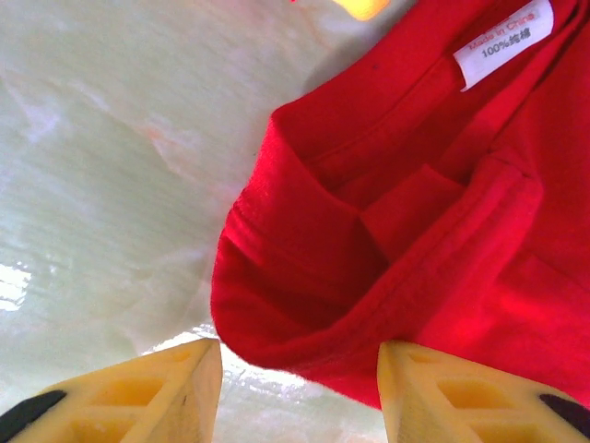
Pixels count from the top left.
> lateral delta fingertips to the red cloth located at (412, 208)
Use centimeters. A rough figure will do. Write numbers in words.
Right by three centimetres.
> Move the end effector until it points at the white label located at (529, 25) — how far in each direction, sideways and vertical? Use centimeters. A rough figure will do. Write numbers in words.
Right by six centimetres / up by seven centimetres.
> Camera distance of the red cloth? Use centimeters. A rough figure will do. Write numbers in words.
Nine centimetres.
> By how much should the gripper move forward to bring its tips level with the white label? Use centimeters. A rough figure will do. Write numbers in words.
Four centimetres.
